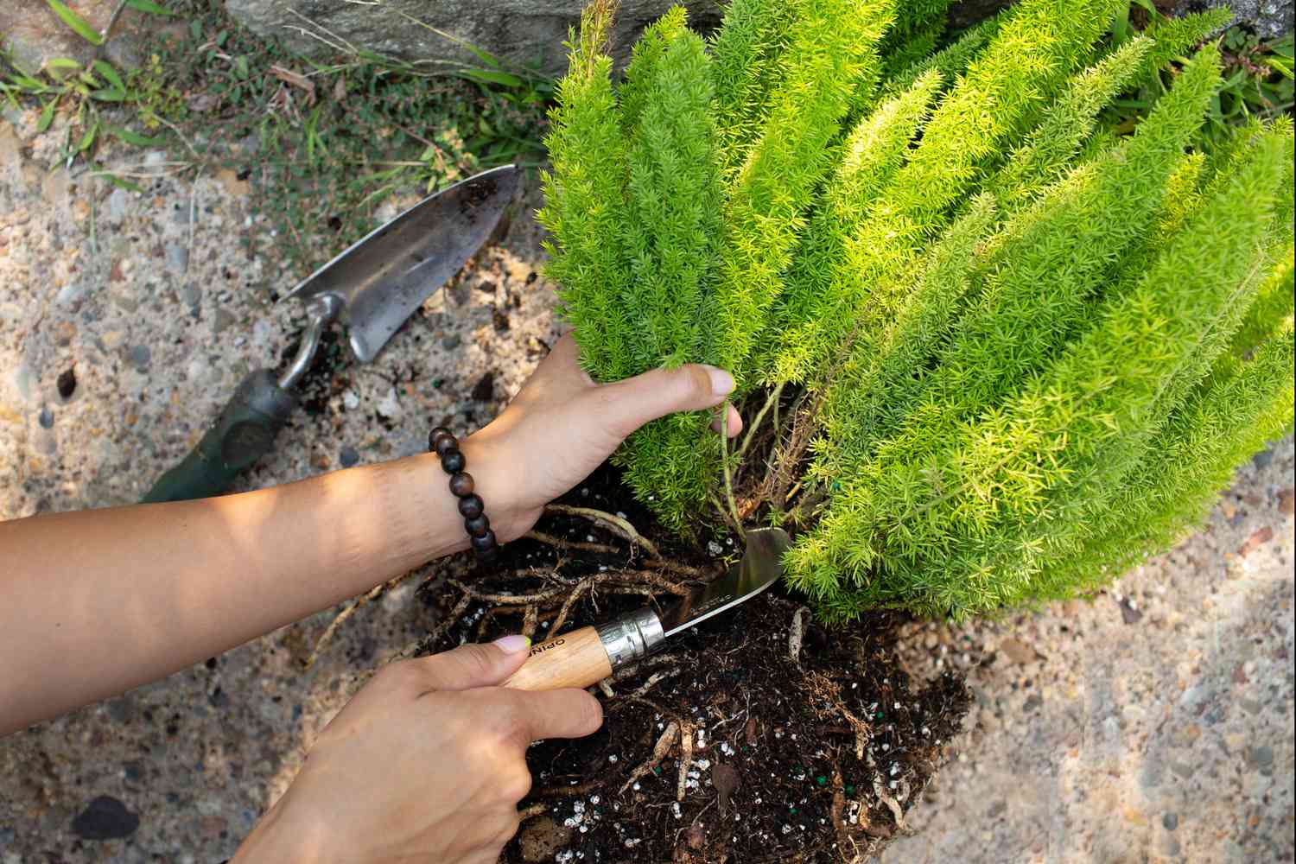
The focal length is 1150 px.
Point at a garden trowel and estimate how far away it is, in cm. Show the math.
Pixel: (365, 310)
Edge pixels: (147, 501), (510, 165)
Size in the image = √((510 − 147)² + (501 − 165)²) = 495 px
Real size ≈ 27.3 cm
Depth = focal length × real size / size in the image = 1150 × 27.3 / 495 = 63.4 cm
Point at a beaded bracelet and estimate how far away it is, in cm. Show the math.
Pixel: (464, 493)
Edge pixels: (437, 427), (492, 562)
Size in the image = √((492 − 437)² + (562 − 427)²) = 146 px
Real size ≈ 6.5 cm
Depth = focal length × real size / size in the image = 1150 × 6.5 / 146 = 51.2 cm
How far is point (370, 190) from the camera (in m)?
0.662
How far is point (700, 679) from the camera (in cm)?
51.7
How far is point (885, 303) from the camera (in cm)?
47.7
